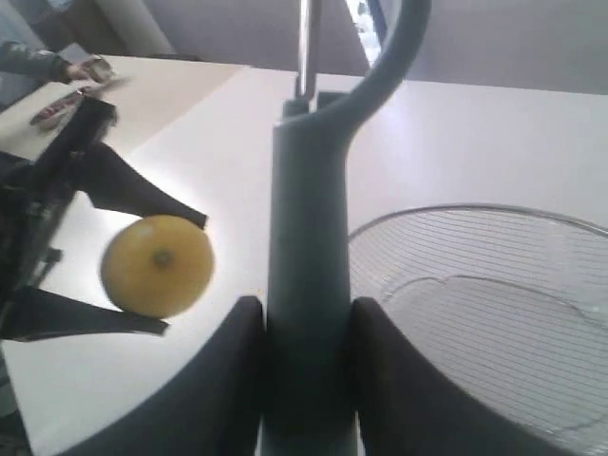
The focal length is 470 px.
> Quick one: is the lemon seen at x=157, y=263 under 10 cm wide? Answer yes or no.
Yes
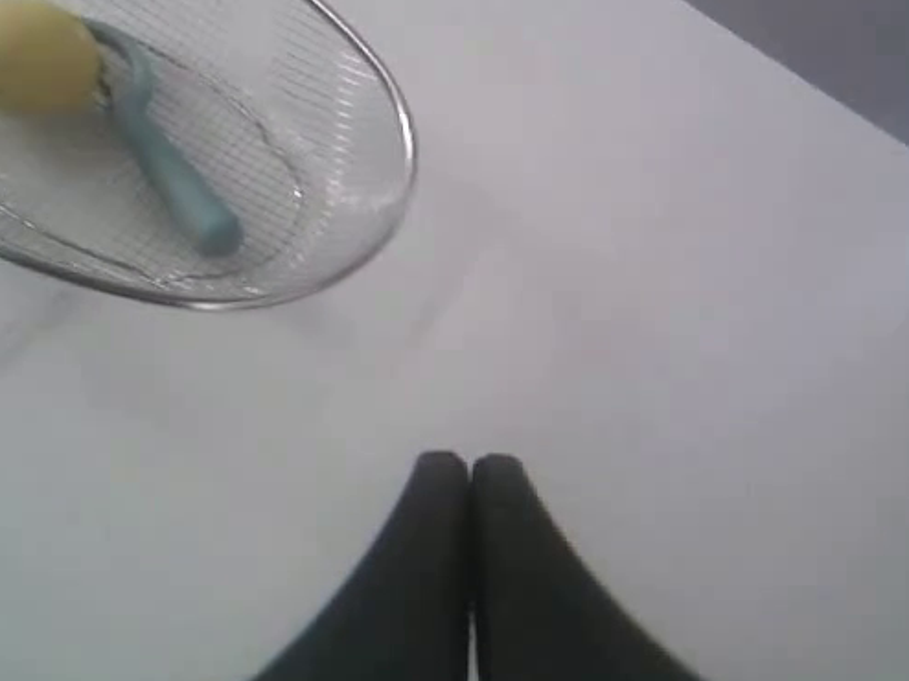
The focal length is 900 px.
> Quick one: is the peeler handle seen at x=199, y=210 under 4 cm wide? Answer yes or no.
Yes
